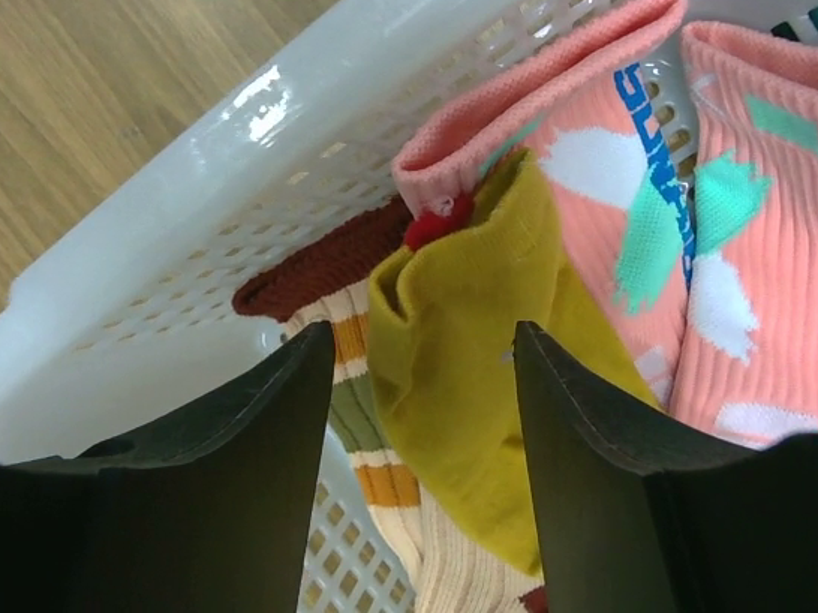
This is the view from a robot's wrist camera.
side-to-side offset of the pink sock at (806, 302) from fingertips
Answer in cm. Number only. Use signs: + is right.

12.3

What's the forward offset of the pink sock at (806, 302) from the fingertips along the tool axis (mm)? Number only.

28

